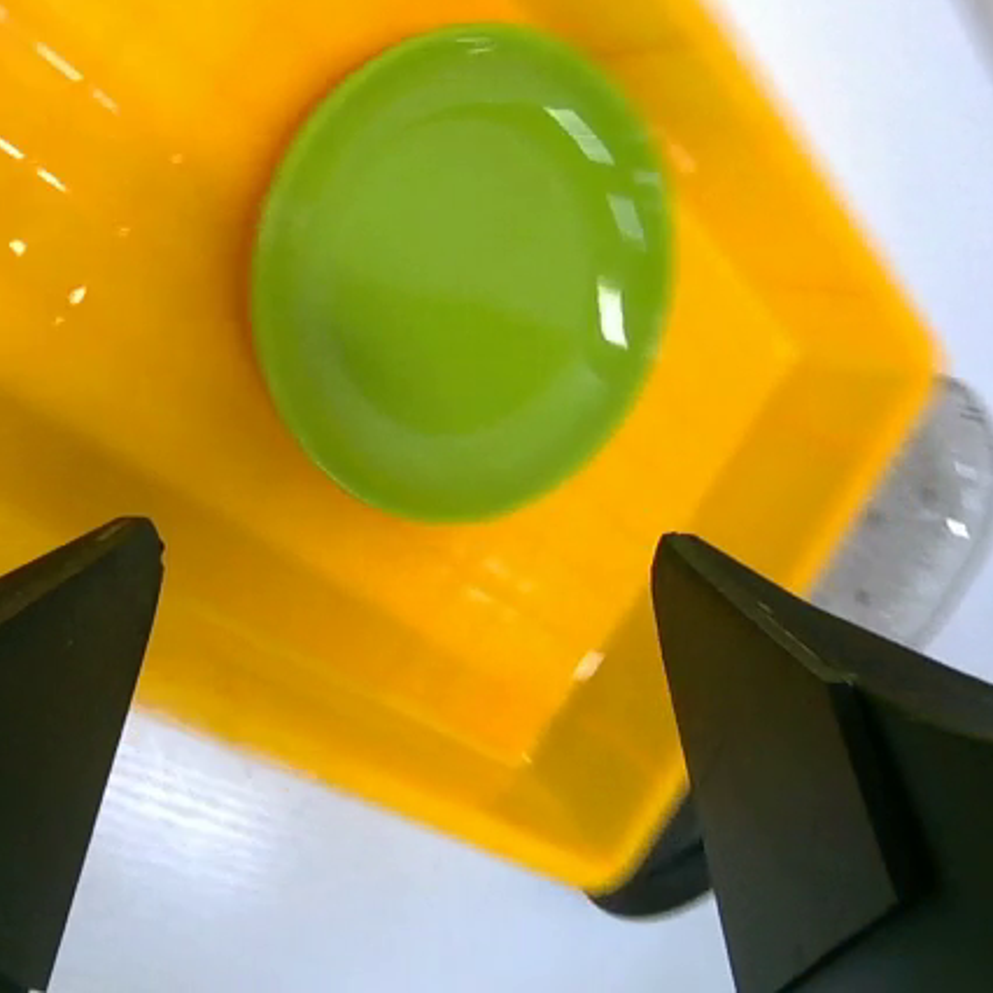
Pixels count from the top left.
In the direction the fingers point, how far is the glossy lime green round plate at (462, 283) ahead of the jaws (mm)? about 146 millimeters
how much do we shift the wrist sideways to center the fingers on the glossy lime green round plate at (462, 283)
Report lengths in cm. right 1.3 centimeters
